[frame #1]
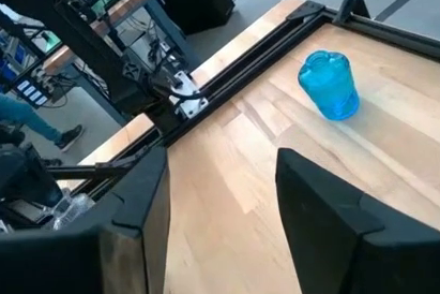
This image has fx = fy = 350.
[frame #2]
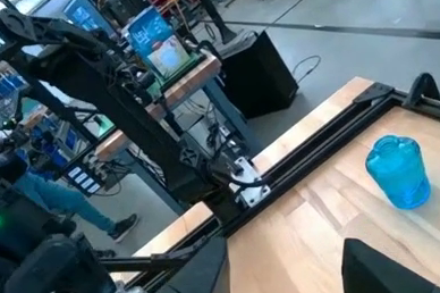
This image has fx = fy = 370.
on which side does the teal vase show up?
right
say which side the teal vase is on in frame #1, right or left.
right
